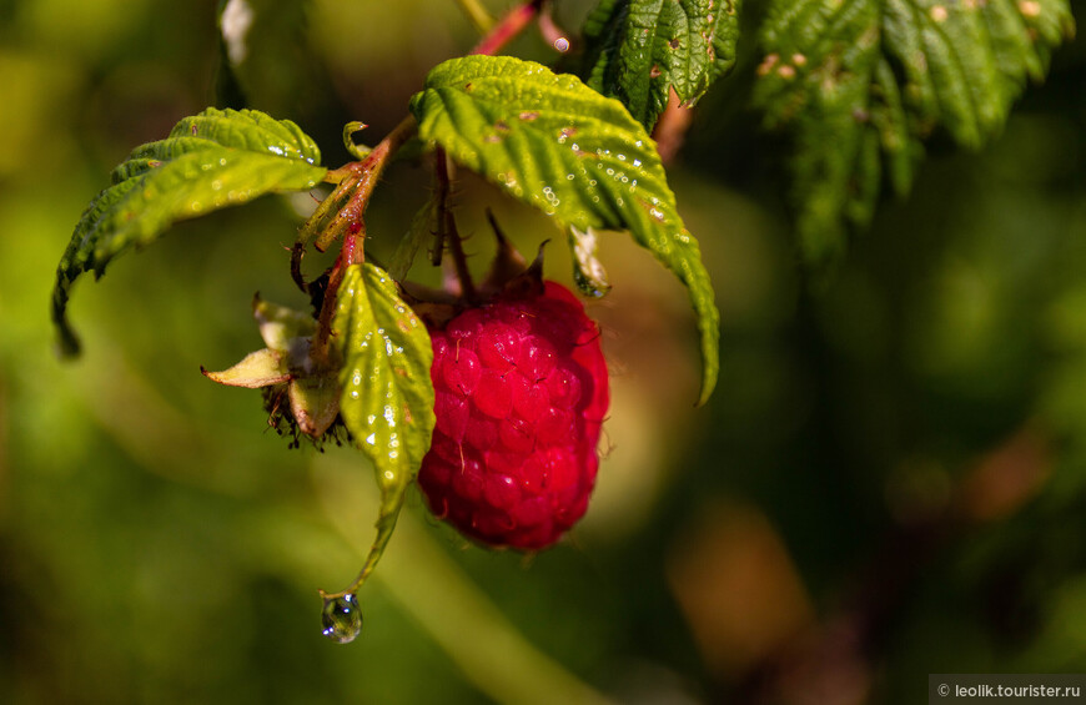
Side to side, the width of the ripe red raspberry is about 1.3 cm.
The ripe red raspberry lies at roughly 10.4 cm from the camera.
In real life, the ripe red raspberry is about 2.1 cm long.
Taking depth into account, the ripe red raspberry at column 516, row 419 and the large green leaf at column 566, row 161 are 2.5 cm apart.
